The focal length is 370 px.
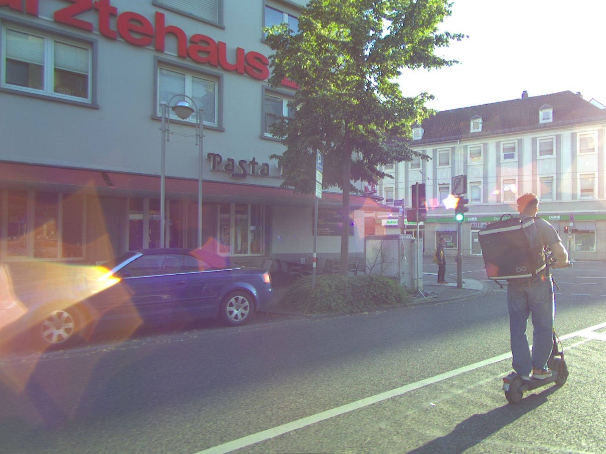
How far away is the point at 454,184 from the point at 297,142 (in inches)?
230

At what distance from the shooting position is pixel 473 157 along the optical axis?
136ft

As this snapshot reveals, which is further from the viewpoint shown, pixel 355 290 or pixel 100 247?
pixel 100 247

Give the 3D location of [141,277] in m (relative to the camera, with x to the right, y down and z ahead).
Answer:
(-2.53, 0.76, 5.90)

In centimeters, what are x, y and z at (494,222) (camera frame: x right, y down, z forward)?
(167, -4, 321)

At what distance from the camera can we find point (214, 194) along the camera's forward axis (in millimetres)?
9318

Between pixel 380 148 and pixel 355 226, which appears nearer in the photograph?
pixel 380 148

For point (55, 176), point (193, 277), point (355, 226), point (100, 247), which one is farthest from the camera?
point (355, 226)

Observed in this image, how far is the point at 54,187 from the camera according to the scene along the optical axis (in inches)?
296

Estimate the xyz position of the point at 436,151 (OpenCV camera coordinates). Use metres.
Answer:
(13.67, -7.41, 37.87)

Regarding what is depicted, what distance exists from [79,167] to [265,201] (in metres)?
4.61

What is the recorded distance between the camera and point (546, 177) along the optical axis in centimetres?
3280

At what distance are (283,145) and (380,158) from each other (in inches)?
144

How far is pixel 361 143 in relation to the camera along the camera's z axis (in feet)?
32.1

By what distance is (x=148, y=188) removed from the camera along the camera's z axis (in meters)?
8.49

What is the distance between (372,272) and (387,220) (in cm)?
3150

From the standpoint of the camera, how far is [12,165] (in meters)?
8.18

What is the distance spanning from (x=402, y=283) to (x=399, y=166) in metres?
31.3

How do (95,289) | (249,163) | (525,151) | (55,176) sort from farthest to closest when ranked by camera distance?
(525,151) > (249,163) > (55,176) > (95,289)

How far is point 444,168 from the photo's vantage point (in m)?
37.3

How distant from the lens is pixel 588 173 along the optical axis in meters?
31.1

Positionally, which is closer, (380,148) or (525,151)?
(380,148)

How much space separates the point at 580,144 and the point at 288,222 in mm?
31464
